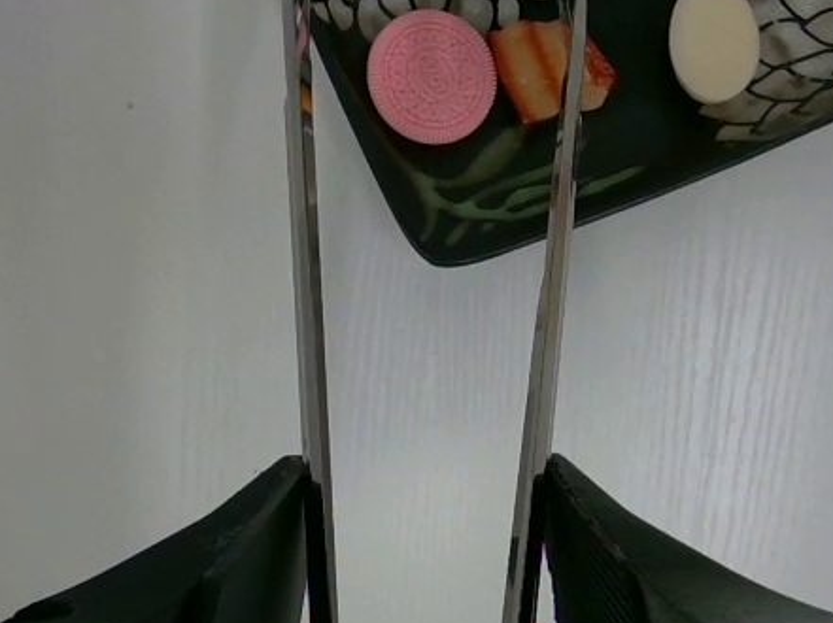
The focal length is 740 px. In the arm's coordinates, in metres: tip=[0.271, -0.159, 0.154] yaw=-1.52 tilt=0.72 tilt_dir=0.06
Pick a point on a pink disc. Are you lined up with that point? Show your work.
Pink disc: at (431, 70)
Spot straight below the gripper: (430, 375)
Error right in the picture: about 0.001 m
Error up in the picture: about 0.106 m
Picture right, in the arm's axes = (cos(yaw), sin(yaw)) = (cos(-1.52), sin(-1.52)) = (0.051, -0.999)
Picture up, in the arm's axes = (-sin(yaw), cos(yaw)) = (0.999, 0.051)
Move = error right * picture right + error up * picture up = 0.001 * (0.051, -0.999) + 0.106 * (0.999, 0.051) = (0.106, 0.004) m
Goal = tip + move = (0.271, -0.159) + (0.106, 0.004) = (0.377, -0.155) m
Distance to move = sqrt(0.106^2 + 0.004^2) = 0.106 m
Lined up (within 0.02 m)? 0.106 >= 0.02, so no
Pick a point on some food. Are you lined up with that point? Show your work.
Food: at (713, 29)
Spot straight below the gripper: (430, 375)
Error right in the picture: about 0.092 m
Error up in the picture: about 0.116 m
Picture right, in the arm's axes = (cos(yaw), sin(yaw)) = (cos(-1.52), sin(-1.52)) = (0.051, -0.999)
Picture up, in the arm's axes = (-sin(yaw), cos(yaw)) = (0.999, 0.051)
Move = error right * picture right + error up * picture up = 0.092 * (0.051, -0.999) + 0.116 * (0.999, 0.051) = (0.121, -0.086) m
Goal = tip + move = (0.271, -0.159) + (0.121, -0.086) = (0.392, -0.245) m
Distance to move = sqrt(0.121^2 + (-0.086)^2) = 0.148 m
Lined up (within 0.02 m)? 0.148 >= 0.02, so no
